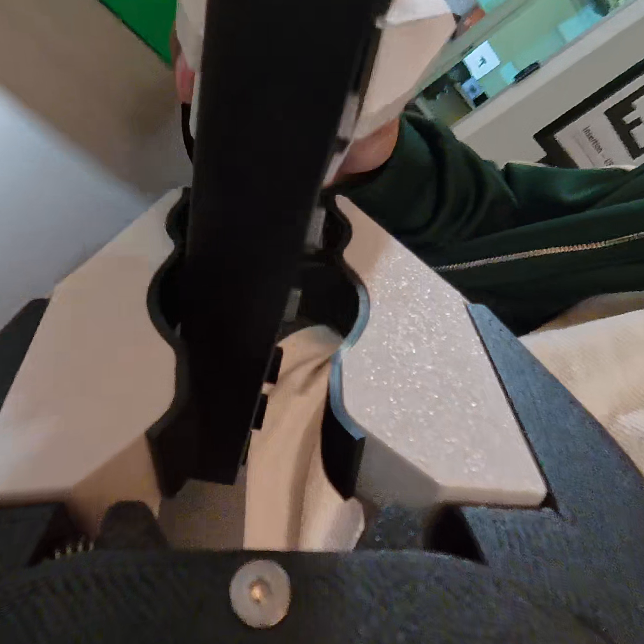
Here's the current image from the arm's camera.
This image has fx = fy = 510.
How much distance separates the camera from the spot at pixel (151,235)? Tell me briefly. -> 4.1 inches, roughly.
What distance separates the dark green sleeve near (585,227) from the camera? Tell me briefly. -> It's 13.9 inches away.
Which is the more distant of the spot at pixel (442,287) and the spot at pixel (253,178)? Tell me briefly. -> The spot at pixel (442,287).
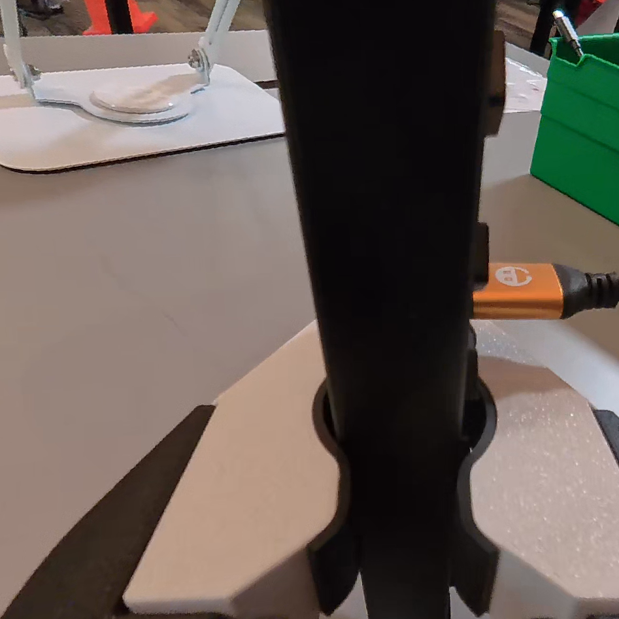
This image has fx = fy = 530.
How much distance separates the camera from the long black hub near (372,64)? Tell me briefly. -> 2.1 inches, roughly.
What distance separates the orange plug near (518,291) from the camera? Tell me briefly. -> It's 3.7 inches away.
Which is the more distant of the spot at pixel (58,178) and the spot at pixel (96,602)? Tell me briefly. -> The spot at pixel (58,178).
